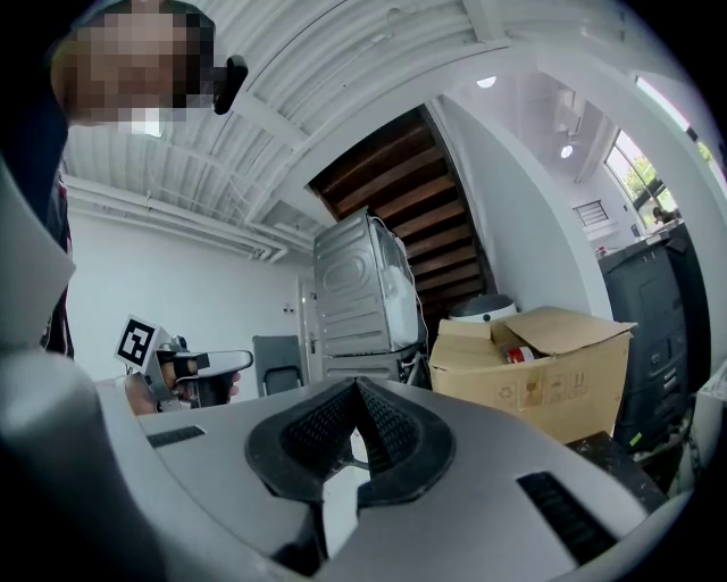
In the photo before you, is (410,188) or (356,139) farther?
(410,188)

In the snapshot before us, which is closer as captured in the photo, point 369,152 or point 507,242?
point 507,242

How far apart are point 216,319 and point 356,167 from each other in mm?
2149

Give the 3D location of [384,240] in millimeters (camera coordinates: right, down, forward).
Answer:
(129, -308, 1042)

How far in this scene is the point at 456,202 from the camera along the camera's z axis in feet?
4.81

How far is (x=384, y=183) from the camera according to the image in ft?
4.73

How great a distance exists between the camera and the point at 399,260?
112.7 cm

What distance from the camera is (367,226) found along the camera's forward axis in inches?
37.65

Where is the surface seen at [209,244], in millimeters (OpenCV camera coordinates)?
(-1905, -554, 1666)

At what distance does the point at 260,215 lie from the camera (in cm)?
161.1

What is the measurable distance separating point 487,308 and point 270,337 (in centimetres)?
220.9

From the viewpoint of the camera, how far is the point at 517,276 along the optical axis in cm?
107.1

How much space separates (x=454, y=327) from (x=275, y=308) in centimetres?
219.3

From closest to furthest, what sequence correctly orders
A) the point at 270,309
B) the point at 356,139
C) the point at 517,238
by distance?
the point at 517,238 → the point at 356,139 → the point at 270,309

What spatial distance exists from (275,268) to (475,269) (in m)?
2.72

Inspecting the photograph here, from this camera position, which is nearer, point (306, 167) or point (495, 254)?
point (306, 167)

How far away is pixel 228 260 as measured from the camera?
6.041ft

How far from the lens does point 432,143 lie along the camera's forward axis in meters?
1.17

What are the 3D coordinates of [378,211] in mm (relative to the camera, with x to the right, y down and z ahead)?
(157, -809, 1691)

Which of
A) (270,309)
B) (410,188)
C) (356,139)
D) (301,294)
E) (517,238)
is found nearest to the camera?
(517,238)

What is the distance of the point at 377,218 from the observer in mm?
1038

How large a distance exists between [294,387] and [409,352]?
5.826 ft

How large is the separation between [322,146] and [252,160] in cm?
73.0
